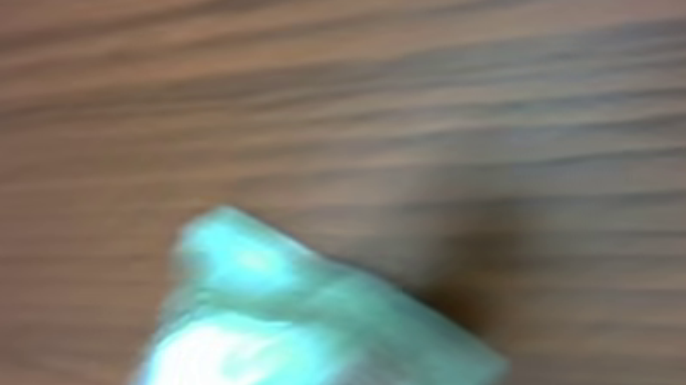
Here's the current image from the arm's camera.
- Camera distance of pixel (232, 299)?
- Roughly 6.6 inches from the viewpoint.
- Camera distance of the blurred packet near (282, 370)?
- Roughly 6.2 inches from the viewpoint.
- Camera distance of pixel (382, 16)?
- Roughly 6.4 inches from the viewpoint.
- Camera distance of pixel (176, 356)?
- Roughly 6.7 inches from the viewpoint.
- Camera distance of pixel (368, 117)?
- Roughly 6.4 inches from the viewpoint.
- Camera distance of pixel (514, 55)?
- Roughly 6.0 inches from the viewpoint.
